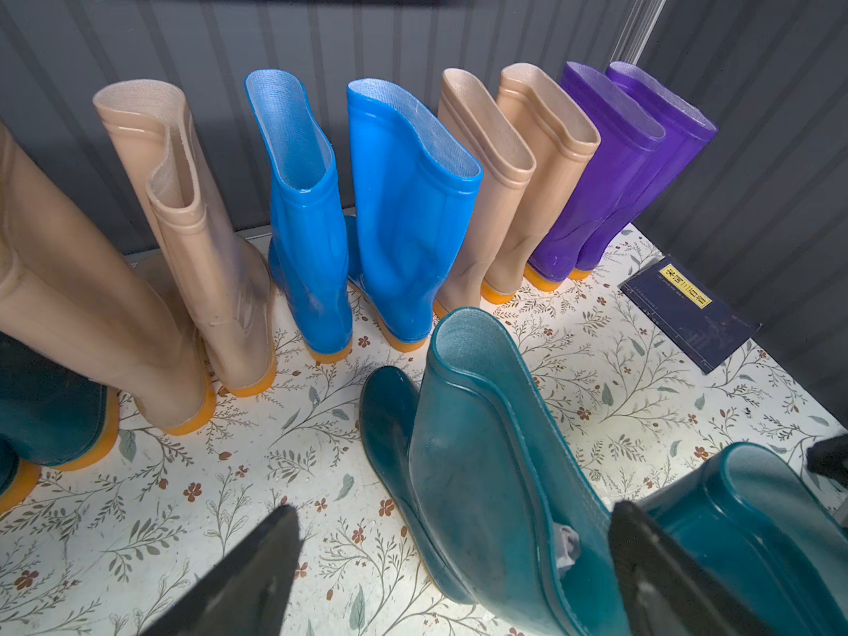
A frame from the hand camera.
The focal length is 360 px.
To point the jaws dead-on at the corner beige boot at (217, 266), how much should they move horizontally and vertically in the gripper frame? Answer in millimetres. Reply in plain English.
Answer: Centering the claw on the corner beige boot at (217, 266) means moving it 172 millimeters to the left and 1 millimeter up.
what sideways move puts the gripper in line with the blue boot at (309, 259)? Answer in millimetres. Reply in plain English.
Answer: Laterally, the blue boot at (309, 259) lies away from the gripper tips by 120 millimeters to the left.
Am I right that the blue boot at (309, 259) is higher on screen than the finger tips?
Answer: Yes.
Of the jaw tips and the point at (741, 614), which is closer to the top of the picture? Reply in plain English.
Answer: The jaw tips are closer to the top edge than the point at (741, 614).
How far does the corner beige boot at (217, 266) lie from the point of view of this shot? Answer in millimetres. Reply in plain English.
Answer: From the viewpoint of this photo, the corner beige boot at (217, 266) is 261 millimeters away.
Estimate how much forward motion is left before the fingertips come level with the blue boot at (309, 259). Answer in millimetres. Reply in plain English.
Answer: For the fingertips to be even with the blue boot at (309, 259), the arm must advance 227 millimeters.
